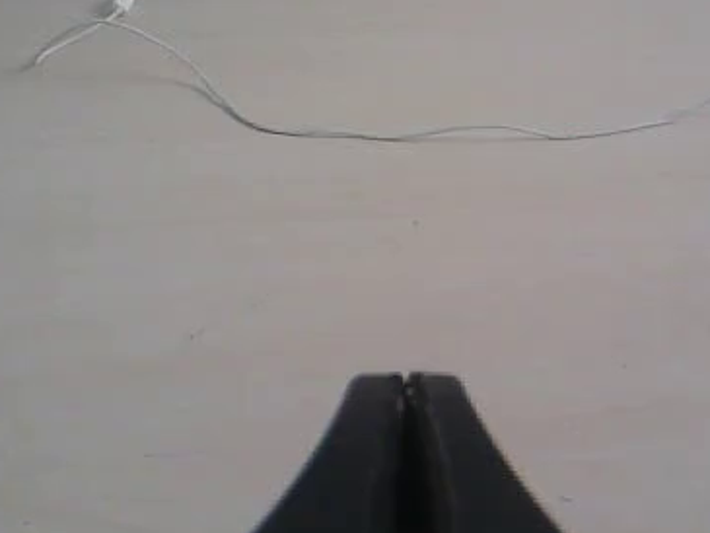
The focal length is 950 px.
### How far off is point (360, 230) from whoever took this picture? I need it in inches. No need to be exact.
Roughly 17 inches from the viewpoint.

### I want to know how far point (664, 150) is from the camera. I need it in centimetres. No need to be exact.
Roughly 47 centimetres.

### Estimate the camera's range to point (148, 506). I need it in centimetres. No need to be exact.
Around 32 centimetres.

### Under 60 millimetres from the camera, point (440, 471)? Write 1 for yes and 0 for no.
0

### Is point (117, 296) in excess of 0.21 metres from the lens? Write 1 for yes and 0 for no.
1

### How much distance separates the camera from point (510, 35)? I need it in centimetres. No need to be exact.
That's 57 centimetres.

